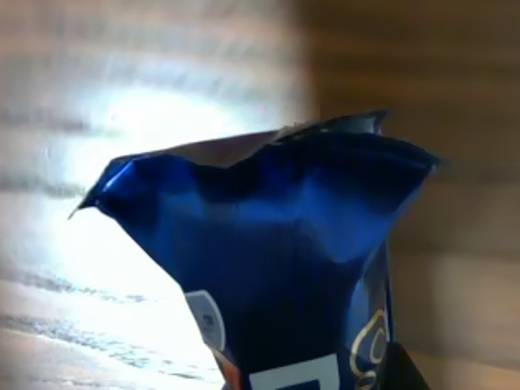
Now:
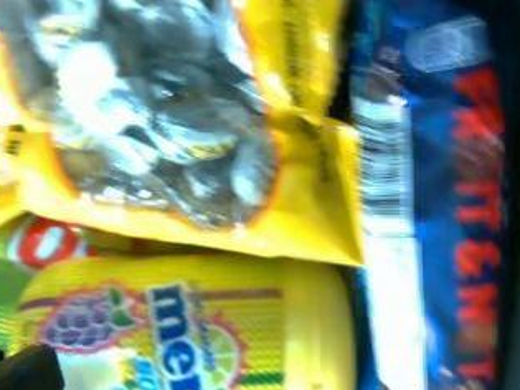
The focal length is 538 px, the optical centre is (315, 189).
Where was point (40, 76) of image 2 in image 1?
out of view
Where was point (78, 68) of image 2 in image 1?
out of view
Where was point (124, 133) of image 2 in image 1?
out of view
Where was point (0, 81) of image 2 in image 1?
out of view
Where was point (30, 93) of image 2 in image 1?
out of view
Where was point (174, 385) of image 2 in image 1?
out of view
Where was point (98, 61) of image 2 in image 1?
out of view
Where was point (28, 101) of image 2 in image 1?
out of view
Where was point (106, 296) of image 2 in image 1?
out of view
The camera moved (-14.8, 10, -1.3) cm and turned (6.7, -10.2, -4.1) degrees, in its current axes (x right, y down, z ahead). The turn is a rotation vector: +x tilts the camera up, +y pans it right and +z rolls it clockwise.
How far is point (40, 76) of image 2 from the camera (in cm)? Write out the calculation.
Same point in image 1: out of view, so can't triangulate
Depth ≈ 13.2 cm
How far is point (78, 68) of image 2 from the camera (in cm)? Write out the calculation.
Same point in image 1: out of view, so can't triangulate
Depth ≈ 12.9 cm
